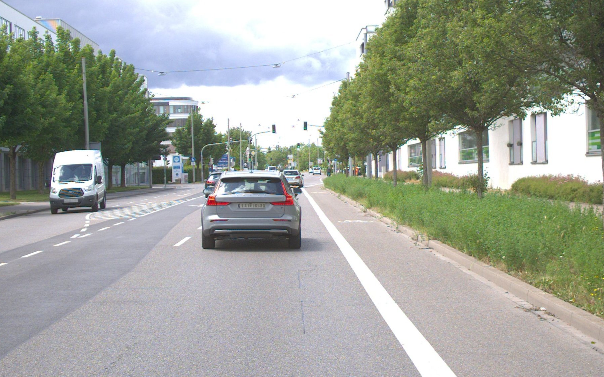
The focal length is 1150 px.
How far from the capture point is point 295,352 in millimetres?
9478

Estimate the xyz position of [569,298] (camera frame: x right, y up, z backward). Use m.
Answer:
(2.85, -1.17, -12.26)

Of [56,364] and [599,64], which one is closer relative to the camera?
[56,364]

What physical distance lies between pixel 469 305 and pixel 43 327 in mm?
4743

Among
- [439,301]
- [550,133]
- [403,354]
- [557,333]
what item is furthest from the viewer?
[550,133]

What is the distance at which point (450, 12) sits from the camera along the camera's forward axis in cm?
2688

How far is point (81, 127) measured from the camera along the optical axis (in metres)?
76.1

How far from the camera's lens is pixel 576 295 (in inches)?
492

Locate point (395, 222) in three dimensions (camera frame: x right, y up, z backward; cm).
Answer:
(256, -92, -3150)

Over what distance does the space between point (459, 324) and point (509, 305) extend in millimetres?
1813

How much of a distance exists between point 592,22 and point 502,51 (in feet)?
4.29

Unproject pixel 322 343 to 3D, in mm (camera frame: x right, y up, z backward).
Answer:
(176, -1345, -10002)

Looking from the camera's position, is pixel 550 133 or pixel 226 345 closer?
pixel 226 345

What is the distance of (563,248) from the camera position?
15433 mm

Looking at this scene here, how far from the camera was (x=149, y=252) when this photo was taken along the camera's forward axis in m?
21.4

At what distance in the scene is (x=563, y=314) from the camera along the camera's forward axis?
1157cm

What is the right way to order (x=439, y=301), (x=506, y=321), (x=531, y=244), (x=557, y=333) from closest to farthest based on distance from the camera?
1. (x=557, y=333)
2. (x=506, y=321)
3. (x=439, y=301)
4. (x=531, y=244)

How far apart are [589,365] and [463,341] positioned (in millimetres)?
1470

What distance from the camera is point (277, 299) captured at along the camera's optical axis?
13291mm

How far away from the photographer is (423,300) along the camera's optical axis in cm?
1326

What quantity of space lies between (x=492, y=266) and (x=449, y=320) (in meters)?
5.13

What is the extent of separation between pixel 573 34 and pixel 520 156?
4478 cm

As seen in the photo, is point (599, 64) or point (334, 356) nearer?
point (334, 356)
